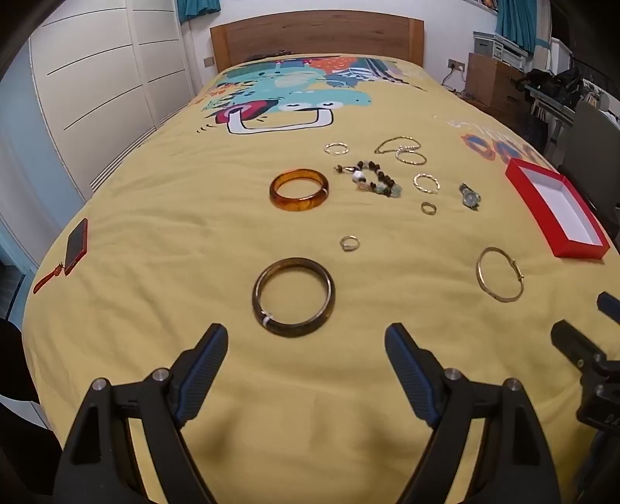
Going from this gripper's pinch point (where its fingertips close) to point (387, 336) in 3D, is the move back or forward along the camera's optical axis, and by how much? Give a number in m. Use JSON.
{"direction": "back", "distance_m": 0.019}

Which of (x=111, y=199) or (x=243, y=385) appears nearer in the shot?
(x=243, y=385)

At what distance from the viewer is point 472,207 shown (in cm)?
25.9

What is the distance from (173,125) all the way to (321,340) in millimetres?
864

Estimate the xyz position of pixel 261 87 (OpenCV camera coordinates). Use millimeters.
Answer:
(-195, -749, 810)

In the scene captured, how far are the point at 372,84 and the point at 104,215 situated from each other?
39.89 inches

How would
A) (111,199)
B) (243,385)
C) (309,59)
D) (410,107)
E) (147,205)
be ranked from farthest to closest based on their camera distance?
(309,59), (410,107), (111,199), (147,205), (243,385)

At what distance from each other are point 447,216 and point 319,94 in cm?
60.1

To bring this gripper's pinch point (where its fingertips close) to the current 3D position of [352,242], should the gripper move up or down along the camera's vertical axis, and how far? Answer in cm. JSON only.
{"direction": "up", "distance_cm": 5.4}

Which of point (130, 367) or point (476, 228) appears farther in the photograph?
point (476, 228)

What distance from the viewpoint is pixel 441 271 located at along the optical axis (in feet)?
0.682

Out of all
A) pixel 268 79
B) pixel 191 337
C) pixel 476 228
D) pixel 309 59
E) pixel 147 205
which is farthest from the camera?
pixel 309 59

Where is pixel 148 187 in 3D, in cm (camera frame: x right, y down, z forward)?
(-30.9, -14.5, 37.3)

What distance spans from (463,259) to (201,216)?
320 mm

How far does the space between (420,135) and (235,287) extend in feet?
1.441

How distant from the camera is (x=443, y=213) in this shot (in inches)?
10.07

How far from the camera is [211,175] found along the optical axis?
1.147ft

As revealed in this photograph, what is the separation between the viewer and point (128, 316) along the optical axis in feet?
0.681

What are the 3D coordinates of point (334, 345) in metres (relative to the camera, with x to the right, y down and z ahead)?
(0.023, 0.068, 0.183)

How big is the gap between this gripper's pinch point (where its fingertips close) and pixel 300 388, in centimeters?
7.2

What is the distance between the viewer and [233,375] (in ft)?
0.564

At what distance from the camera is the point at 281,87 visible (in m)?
0.762

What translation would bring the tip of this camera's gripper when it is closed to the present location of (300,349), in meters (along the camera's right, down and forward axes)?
(-0.005, 0.037, 0.053)

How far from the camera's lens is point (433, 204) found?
10.52 inches

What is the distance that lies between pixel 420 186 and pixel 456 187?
6.3 cm

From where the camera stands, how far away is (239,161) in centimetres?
36.6
